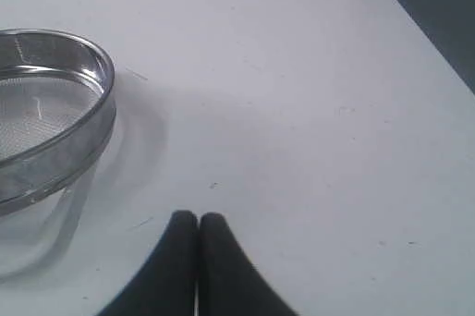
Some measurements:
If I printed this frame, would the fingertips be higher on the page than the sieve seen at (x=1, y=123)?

No.

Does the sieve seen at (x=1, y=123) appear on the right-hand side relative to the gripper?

No.

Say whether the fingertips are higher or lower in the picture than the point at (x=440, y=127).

In the picture, the fingertips appear lower than the point at (x=440, y=127).

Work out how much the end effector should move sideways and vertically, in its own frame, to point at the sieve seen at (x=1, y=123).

You'd move 6.9in left and 2.8in down.

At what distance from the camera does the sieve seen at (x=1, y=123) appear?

Estimated at 16.3in.

